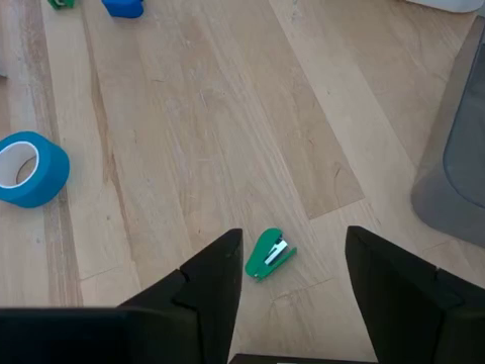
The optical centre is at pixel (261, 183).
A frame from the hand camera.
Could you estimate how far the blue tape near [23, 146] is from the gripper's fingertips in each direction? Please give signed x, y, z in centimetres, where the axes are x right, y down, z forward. (-21.8, -5.1, 17.2)
